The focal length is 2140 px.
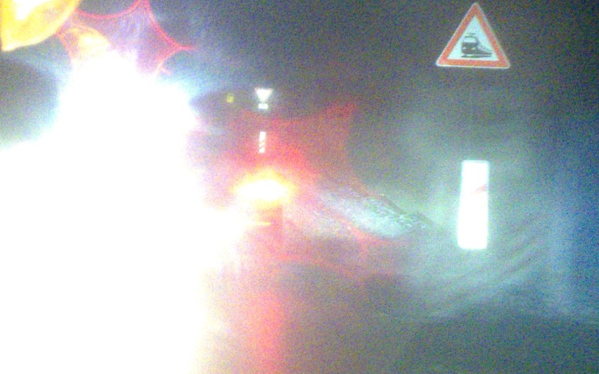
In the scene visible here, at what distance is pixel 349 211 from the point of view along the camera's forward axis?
24732 millimetres

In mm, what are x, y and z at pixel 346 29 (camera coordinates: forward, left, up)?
(24645, -542, 1797)

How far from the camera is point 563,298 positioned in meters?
24.5

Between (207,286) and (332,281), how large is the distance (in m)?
1.47

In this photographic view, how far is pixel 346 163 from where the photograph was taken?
24440mm

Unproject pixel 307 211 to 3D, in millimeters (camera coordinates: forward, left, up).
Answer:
(24632, -91, -276)

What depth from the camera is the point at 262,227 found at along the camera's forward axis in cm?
2459

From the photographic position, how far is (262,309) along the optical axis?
970 inches

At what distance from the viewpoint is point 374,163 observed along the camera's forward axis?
80.6 feet

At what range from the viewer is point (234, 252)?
24650 millimetres

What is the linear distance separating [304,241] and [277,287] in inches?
24.1

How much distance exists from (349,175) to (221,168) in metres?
1.48

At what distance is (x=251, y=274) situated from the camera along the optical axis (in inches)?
971

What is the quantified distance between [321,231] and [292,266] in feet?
1.70

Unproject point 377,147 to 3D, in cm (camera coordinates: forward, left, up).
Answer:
(2462, -90, 45)

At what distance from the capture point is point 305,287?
24388mm
